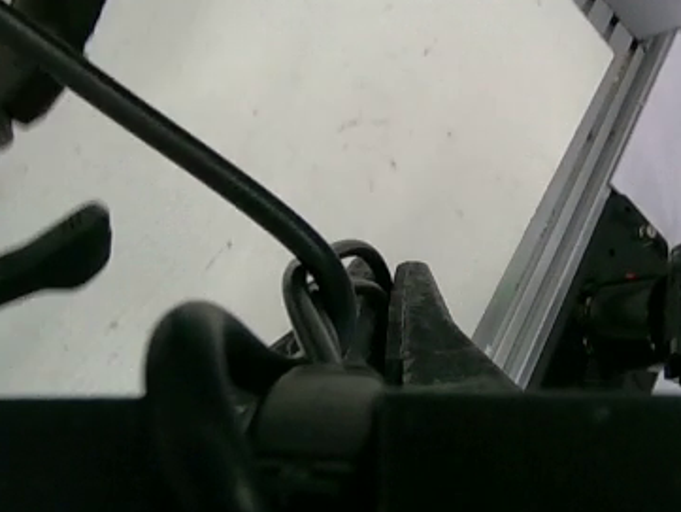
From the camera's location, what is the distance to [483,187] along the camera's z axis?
0.464m

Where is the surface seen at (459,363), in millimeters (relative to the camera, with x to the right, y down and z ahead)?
(15, 13, 91)

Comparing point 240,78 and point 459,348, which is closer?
point 459,348

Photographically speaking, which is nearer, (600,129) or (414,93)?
(414,93)

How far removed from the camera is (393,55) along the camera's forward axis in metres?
0.438

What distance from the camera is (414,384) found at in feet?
0.275

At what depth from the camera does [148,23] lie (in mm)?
361

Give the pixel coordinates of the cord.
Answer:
(151, 119)

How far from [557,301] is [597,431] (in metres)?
0.461

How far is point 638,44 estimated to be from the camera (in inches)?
23.77

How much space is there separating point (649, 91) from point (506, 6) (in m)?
0.158

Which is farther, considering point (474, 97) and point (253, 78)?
point (474, 97)

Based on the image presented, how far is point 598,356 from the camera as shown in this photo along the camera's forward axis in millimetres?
485

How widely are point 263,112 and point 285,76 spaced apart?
0.026 m

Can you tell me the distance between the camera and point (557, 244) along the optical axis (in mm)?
498

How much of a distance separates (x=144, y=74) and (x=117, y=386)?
144 mm

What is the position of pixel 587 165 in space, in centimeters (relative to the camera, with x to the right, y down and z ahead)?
(18.2, -6.6, 52.8)

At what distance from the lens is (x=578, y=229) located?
1.639ft
